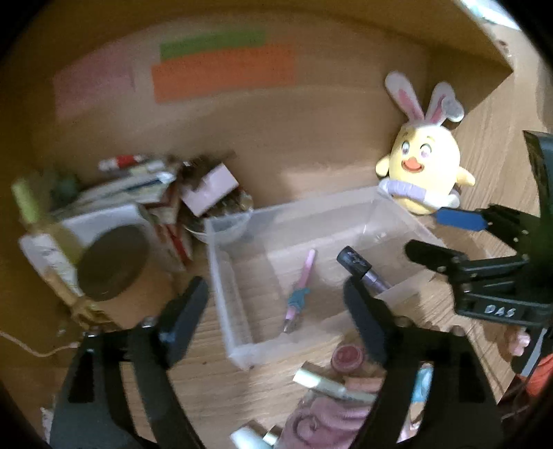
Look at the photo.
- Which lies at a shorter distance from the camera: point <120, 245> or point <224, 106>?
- point <120, 245>
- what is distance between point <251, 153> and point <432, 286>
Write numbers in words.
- fourteen inches
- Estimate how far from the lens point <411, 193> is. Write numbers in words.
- twelve inches
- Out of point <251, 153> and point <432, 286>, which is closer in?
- point <432, 286>
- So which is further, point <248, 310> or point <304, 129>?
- point <304, 129>
